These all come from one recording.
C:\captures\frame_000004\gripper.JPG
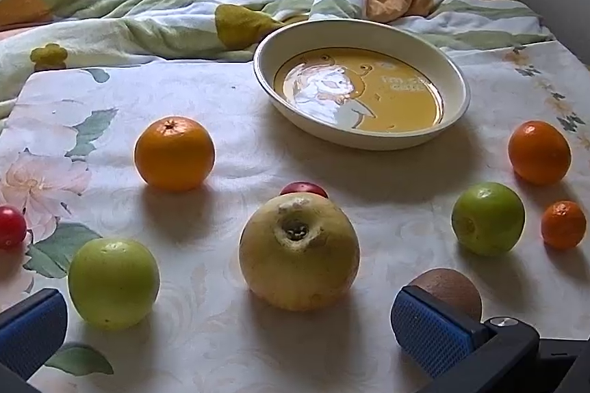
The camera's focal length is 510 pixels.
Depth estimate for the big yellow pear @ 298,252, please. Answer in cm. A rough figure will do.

27cm, roughly.

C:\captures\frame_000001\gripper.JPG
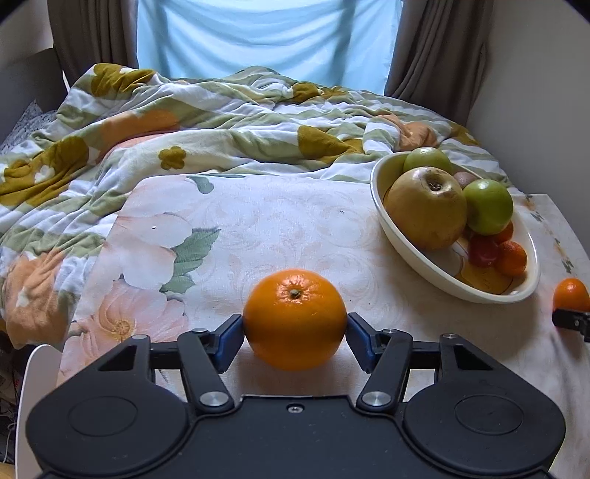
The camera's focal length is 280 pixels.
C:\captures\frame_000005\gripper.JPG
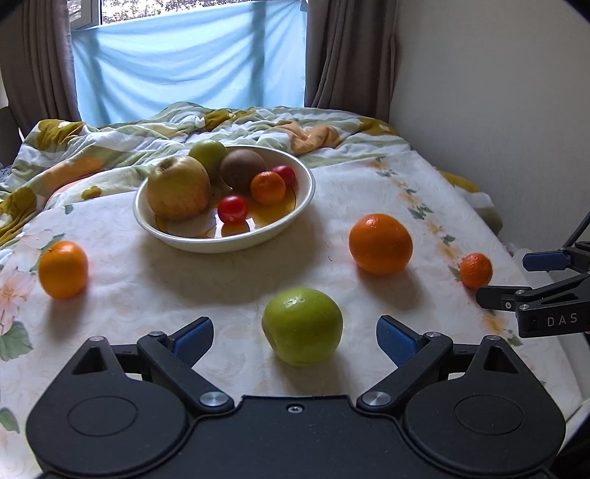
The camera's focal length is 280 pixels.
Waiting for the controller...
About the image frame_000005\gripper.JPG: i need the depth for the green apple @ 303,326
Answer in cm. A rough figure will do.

The depth is 16cm.

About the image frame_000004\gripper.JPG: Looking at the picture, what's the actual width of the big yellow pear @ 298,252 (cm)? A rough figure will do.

Somewhere near 7cm.

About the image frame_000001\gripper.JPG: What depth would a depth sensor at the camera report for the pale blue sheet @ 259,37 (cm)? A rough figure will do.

Somewhere near 101cm.

